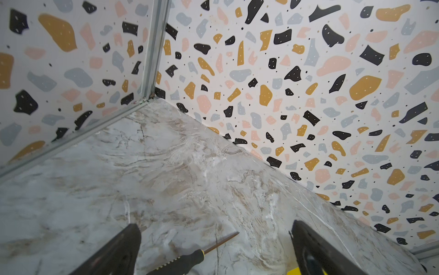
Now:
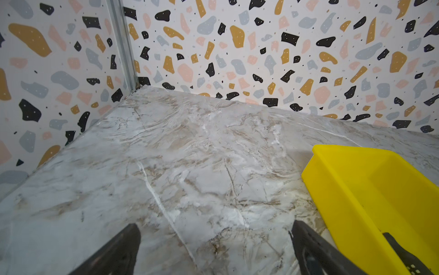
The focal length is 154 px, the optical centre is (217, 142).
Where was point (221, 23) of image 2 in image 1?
[254, 78]
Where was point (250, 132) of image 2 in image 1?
[249, 195]
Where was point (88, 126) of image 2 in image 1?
[84, 125]
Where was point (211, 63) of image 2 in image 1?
[231, 106]
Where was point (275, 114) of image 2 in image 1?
[275, 179]
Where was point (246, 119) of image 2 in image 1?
[247, 177]
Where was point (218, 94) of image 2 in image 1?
[227, 135]
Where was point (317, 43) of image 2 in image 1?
[334, 133]
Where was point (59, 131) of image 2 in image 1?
[51, 127]
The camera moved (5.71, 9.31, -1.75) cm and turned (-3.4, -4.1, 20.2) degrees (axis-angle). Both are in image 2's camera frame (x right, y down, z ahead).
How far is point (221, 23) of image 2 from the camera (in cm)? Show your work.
Same point in image 1: (254, 78)
Lens distortion: small, but non-square pixels can throw off triangulation
Estimated depth ≈ 45.1 cm
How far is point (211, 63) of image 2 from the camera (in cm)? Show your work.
Same point in image 1: (231, 106)
Lens distortion: small, but non-square pixels can throw off triangulation
Estimated depth ≈ 51.9 cm
